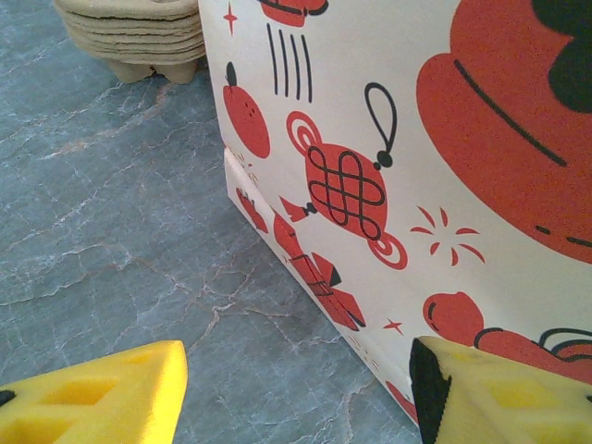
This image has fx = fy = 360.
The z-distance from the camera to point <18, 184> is 25 centimeters.
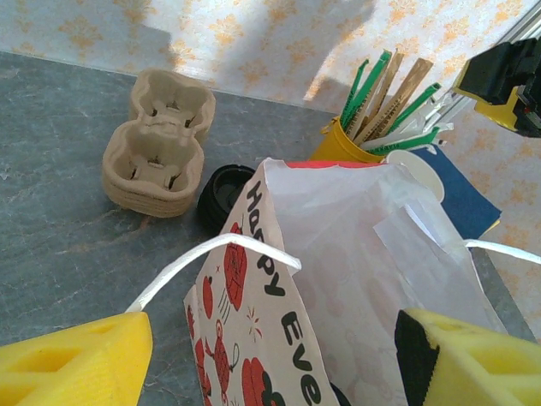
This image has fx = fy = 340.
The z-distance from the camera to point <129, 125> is 39 centimeters.
